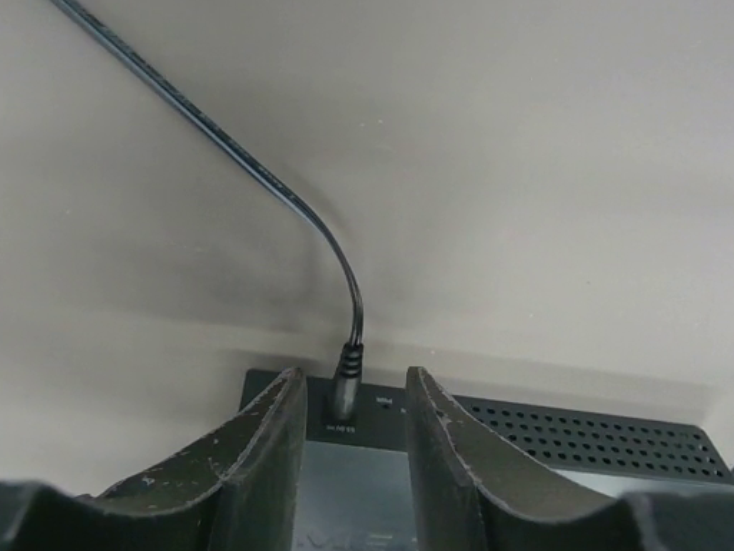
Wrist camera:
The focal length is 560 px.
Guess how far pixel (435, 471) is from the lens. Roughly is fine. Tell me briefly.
Somewhere near 9 centimeters.

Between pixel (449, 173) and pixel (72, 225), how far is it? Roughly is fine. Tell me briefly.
I'd say 10 centimeters.

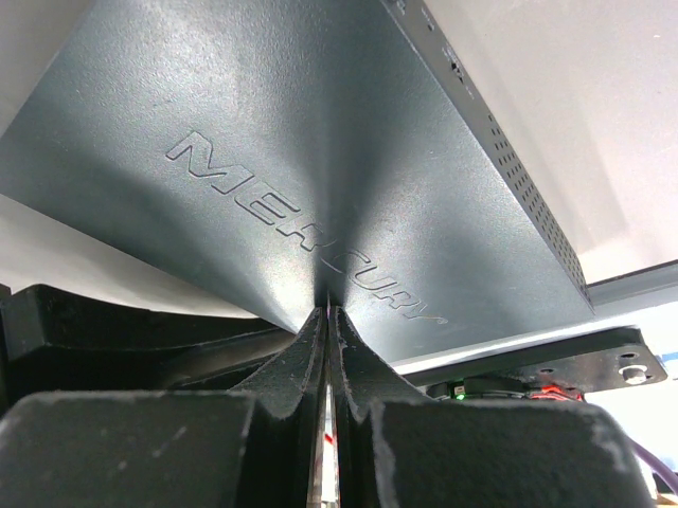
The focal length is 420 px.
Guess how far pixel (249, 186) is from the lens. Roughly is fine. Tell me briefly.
Somewhere near 10 centimeters.

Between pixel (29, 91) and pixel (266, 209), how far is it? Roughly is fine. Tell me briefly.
I'd say 7 centimeters.

